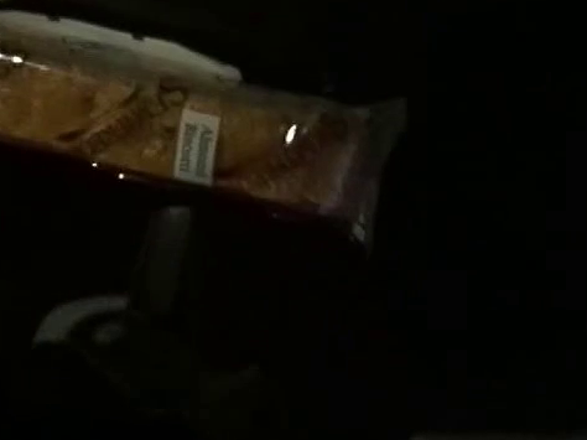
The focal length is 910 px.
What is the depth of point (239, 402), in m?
0.093
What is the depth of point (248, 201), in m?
0.250
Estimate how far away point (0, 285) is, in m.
0.302
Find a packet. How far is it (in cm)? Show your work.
Location: (95, 101)
Edges: (110, 169), (137, 49)
Size in pixels = √((137 - 110)² + (169 - 49)²) = 123 px
Actual size ≈ 3.3 cm
Distance = focal length · actual size / size in pixels = 910 · 3.3 / 123 = 24.4 cm
